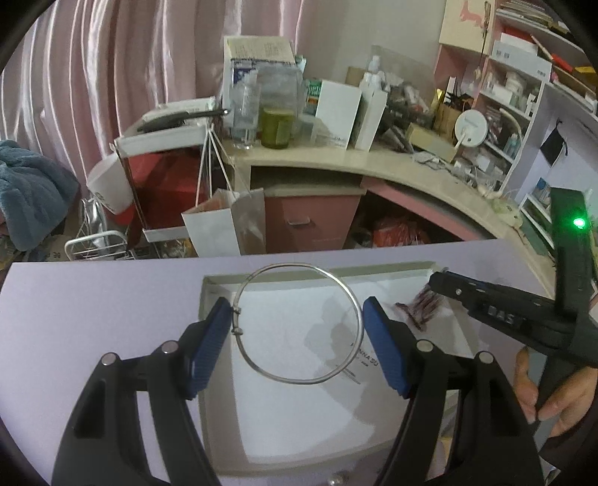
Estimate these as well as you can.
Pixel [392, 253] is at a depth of 319 millimeters.
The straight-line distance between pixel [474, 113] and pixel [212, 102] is 960 millimeters.
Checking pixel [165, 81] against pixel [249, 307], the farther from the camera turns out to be pixel [165, 81].
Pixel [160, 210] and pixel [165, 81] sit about 457 millimeters from each other.
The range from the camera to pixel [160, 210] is 479 millimeters.
